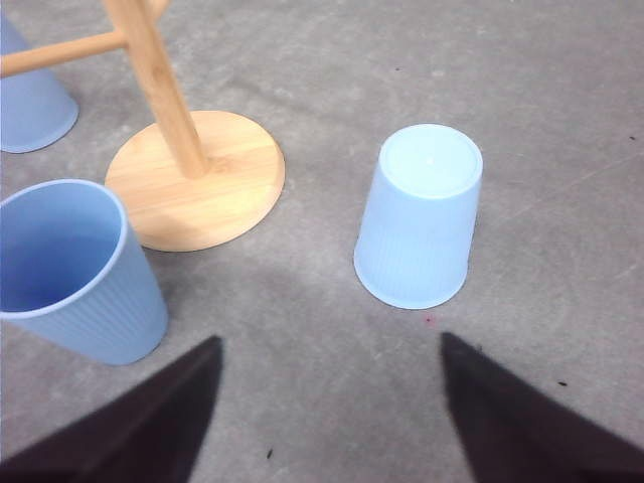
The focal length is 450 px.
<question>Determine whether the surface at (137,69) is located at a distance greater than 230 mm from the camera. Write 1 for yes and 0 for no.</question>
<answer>1</answer>
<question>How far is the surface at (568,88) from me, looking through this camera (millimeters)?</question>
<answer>447 mm</answer>
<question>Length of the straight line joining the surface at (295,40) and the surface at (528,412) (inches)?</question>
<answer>19.5 in</answer>
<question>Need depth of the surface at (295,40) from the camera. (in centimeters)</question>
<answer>50.4 cm</answer>
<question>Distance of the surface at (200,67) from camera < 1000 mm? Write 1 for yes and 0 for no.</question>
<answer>1</answer>
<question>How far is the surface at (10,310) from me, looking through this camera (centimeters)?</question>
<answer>24.3 cm</answer>
